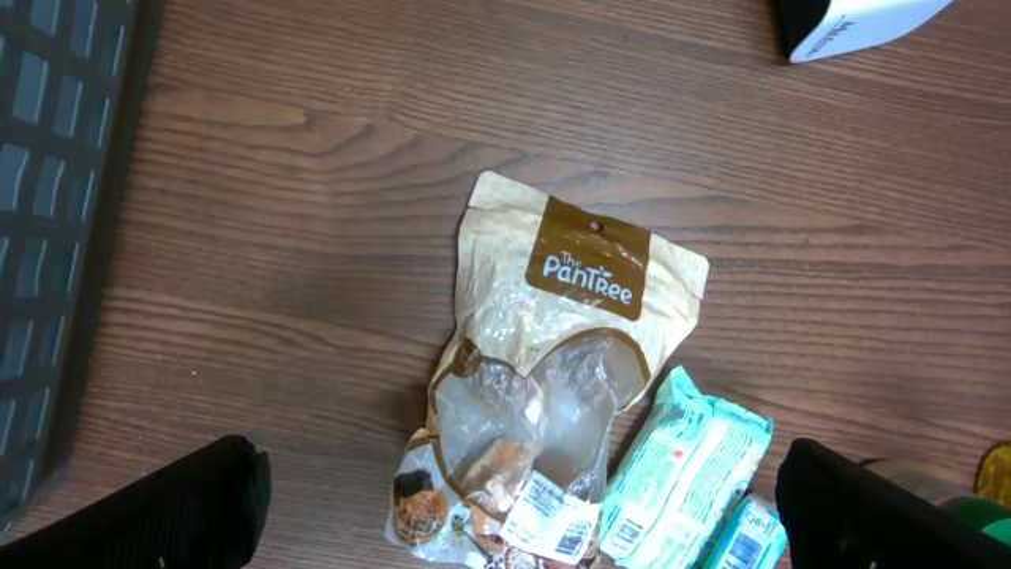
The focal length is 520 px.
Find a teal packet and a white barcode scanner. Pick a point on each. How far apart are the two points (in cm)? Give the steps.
Teal packet: at (689, 465), depth ≈ 30.2 cm
White barcode scanner: at (830, 26), depth ≈ 28.7 cm
Difference across the image ≈ 26.4 cm
Depth difference = 30.2 - 28.7 = 1.5 cm
Straight-line distance = sqrt(difference across the image^2 + depth difference^2) = sqrt(26.4^2 + 1.5^2) = 26.4 cm
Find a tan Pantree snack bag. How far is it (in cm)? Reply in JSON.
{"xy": [580, 290], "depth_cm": 28.5}
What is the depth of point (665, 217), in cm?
32.4
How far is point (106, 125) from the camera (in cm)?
25.1
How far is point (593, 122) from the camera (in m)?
0.319
